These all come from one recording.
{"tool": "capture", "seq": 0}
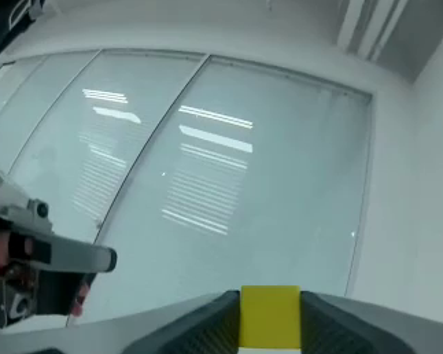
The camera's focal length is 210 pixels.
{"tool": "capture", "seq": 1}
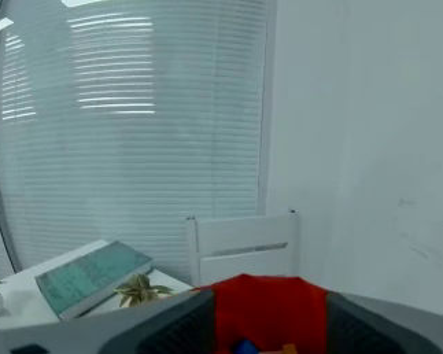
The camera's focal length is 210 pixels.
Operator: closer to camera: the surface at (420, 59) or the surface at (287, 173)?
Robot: the surface at (420, 59)
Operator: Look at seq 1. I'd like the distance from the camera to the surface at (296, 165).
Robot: 642 mm
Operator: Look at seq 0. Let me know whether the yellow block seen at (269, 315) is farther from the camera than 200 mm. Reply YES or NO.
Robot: NO
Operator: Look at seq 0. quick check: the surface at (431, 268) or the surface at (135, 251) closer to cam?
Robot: the surface at (431, 268)
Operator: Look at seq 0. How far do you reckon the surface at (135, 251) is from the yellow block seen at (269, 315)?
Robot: 920 mm
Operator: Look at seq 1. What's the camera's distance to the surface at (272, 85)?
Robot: 603 mm
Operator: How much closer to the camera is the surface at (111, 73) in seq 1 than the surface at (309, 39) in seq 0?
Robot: 684 mm
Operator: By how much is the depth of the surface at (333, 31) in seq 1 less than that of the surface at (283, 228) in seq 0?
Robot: 234 mm
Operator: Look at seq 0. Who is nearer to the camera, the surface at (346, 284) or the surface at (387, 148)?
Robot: the surface at (346, 284)
